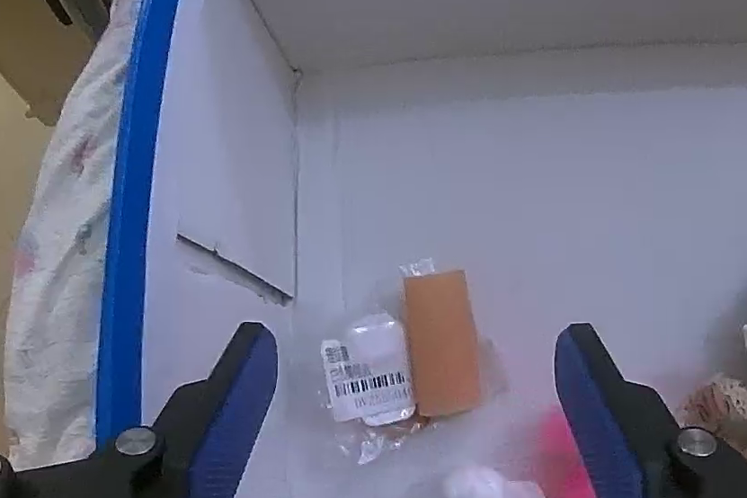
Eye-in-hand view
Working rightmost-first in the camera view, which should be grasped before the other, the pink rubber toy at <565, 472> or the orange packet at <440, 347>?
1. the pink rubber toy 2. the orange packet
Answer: 1. the pink rubber toy
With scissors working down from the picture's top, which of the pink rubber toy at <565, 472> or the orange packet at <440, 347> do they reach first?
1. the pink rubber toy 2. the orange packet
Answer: 2. the orange packet
